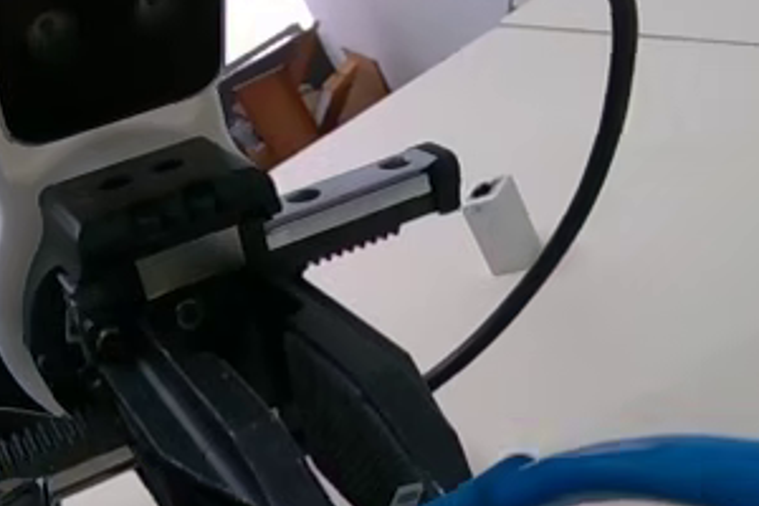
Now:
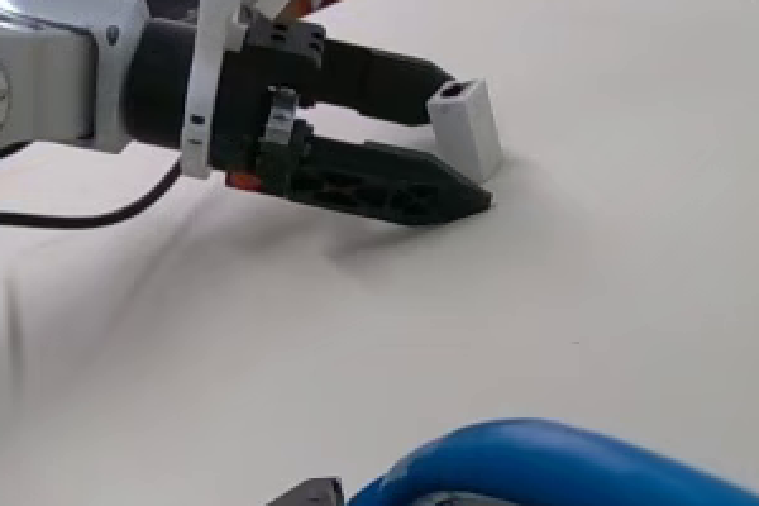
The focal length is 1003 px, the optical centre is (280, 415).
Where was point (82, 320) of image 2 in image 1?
hidden
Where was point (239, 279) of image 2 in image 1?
hidden
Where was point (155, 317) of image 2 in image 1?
hidden
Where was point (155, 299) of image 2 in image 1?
hidden
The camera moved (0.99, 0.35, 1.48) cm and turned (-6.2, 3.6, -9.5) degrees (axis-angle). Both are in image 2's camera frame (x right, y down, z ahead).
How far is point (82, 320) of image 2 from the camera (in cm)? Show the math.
Match in image 1: hidden, so can't triangulate
Depth by eye ≈ 40.9 cm
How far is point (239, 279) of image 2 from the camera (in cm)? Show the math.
Match in image 1: hidden, so can't triangulate
Depth by eye ≈ 39.1 cm
